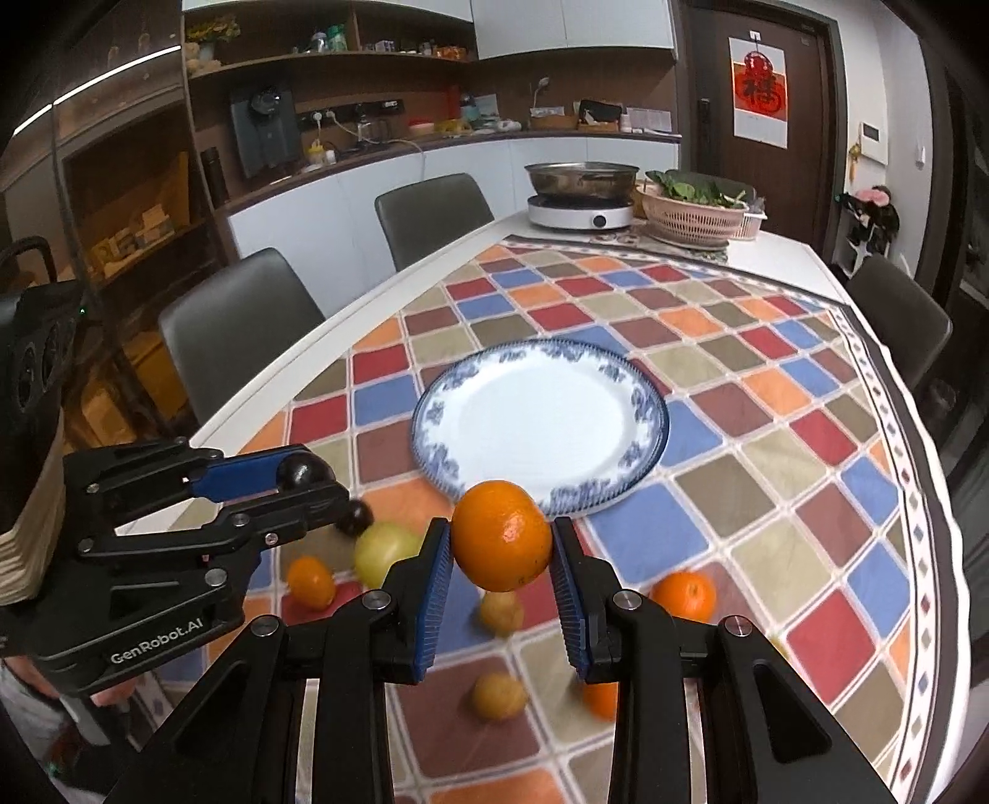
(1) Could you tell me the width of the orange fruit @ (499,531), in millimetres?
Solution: It's about 29 millimetres across.
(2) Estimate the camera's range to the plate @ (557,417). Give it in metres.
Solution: It's roughly 0.329 metres from the lens.
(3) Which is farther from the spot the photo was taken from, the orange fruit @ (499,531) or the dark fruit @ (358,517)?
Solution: The dark fruit is farther.
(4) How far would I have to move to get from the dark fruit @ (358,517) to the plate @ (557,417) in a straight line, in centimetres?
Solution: Estimated: 18.4 centimetres.
